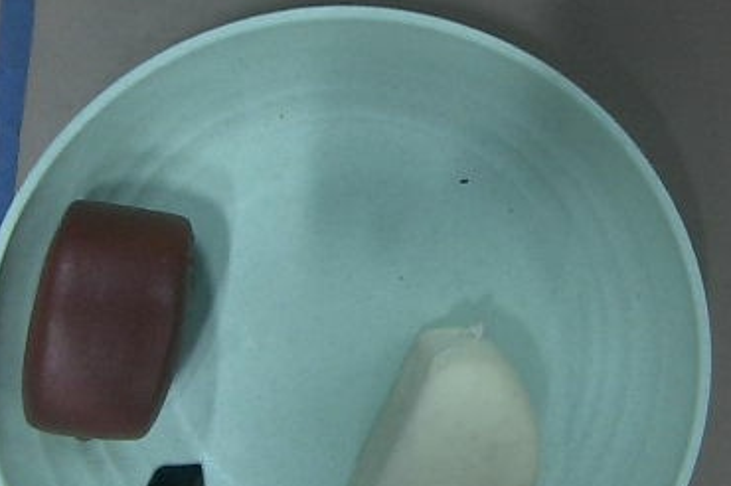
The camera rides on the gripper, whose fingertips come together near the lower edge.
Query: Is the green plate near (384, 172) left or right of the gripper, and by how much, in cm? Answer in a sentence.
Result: The sideways correction needed to align the end effector with the green plate near (384, 172) is 1.9 cm to the left.
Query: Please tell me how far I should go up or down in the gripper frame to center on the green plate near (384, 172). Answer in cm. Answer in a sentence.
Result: The gripper's vertical error to the green plate near (384, 172), expressed in its own frame, is 4.1 cm up.
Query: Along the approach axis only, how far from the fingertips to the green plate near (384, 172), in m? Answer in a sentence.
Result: Along the gripper's pointing direction, the green plate near (384, 172) lies ahead of the fingertips by 0.110 m.
